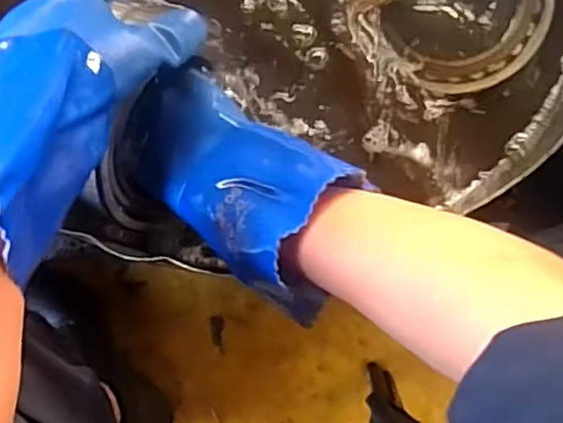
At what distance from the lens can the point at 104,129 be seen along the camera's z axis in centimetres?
35.1

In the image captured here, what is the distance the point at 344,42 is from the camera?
1.532 feet

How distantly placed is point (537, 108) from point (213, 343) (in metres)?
0.485

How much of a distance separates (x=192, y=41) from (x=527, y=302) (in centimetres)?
25.6

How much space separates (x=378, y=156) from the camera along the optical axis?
476 mm

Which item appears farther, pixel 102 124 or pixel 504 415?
pixel 102 124

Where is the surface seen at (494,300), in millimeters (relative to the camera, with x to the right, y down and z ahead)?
(98, 41, 292)

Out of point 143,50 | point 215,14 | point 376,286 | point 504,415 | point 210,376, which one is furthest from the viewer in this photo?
point 210,376

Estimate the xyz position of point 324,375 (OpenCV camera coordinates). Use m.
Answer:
(0.055, 0.206, 0.803)

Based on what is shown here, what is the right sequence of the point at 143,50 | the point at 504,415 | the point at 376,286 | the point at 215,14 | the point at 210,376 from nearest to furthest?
the point at 504,415 → the point at 376,286 → the point at 143,50 → the point at 215,14 → the point at 210,376

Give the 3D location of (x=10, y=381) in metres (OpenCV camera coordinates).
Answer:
(-0.139, 0.087, 0.326)

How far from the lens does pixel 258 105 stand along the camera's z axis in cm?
47.7

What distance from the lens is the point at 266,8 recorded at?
467mm

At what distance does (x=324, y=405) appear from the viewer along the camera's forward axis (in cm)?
81.2

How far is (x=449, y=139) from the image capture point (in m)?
0.489

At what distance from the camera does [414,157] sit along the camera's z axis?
47.7 cm

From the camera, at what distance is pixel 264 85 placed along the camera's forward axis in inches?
18.76

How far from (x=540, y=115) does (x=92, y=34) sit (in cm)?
34.6

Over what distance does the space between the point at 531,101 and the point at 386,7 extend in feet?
0.458

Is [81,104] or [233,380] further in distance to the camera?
[233,380]

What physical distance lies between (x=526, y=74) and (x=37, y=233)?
38.4 centimetres

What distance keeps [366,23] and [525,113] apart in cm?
14.8

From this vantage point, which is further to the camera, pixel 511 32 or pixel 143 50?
pixel 511 32
